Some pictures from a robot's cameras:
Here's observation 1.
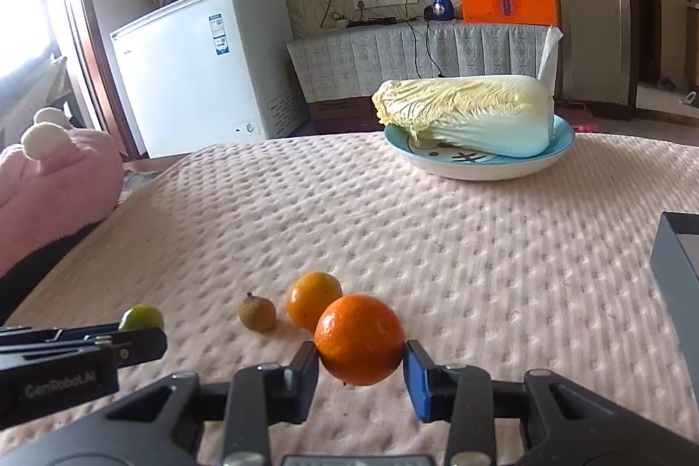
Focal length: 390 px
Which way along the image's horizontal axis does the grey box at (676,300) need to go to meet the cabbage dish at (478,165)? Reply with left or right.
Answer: left
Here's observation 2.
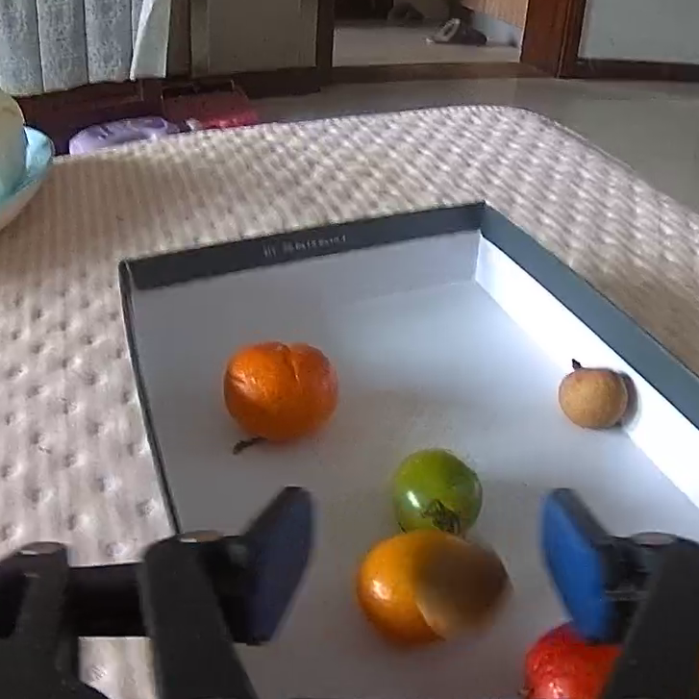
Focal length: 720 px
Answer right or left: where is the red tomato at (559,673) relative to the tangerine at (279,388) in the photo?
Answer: right
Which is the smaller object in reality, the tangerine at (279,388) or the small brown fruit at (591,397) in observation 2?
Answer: small brown fruit
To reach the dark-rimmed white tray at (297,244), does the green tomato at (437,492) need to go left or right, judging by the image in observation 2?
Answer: left
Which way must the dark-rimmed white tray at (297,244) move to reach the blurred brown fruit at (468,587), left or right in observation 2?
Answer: right
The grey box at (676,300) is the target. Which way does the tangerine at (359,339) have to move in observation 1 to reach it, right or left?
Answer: right
